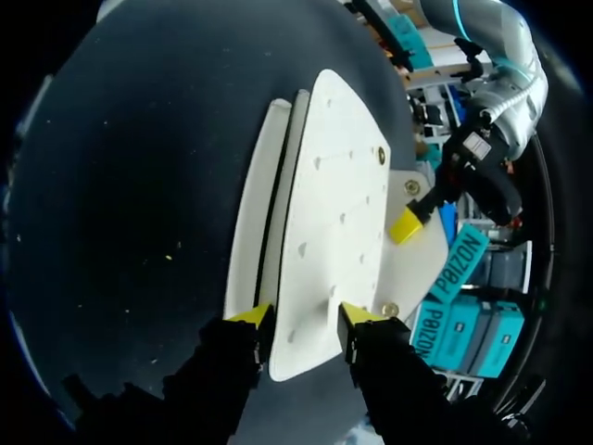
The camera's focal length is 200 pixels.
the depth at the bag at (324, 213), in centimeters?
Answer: Around 11.4 centimetres
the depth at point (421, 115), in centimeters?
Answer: Around 157.7 centimetres
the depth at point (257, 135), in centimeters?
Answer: Around 13.6 centimetres
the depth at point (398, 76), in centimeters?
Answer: Around 47.1 centimetres
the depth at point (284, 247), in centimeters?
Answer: Around 9.4 centimetres
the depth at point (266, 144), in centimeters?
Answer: Around 13.4 centimetres
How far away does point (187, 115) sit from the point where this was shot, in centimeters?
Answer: Around 9.5 centimetres
